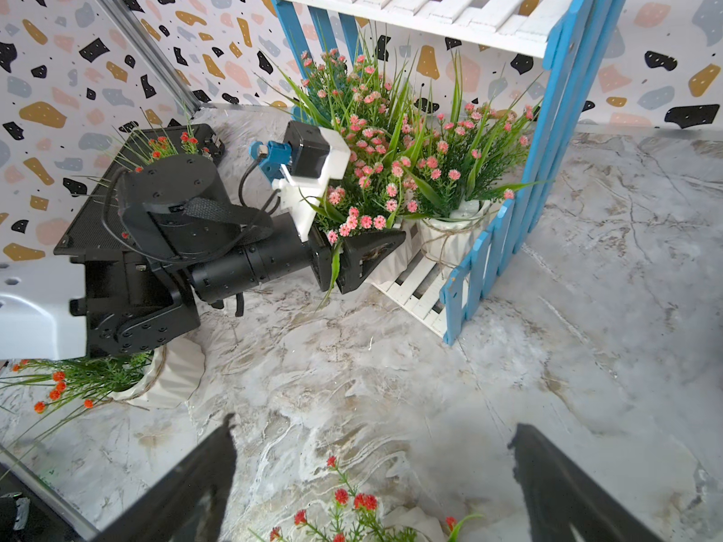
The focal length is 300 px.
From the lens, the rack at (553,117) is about 0.211 meters away.
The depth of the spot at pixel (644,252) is 0.360 meters.
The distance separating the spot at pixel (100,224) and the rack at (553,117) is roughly 0.704 meters.
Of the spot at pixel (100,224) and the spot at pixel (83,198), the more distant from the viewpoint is the spot at pixel (83,198).
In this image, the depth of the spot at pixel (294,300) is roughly 0.466 meters.
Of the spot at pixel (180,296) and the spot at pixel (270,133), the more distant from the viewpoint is the spot at pixel (270,133).
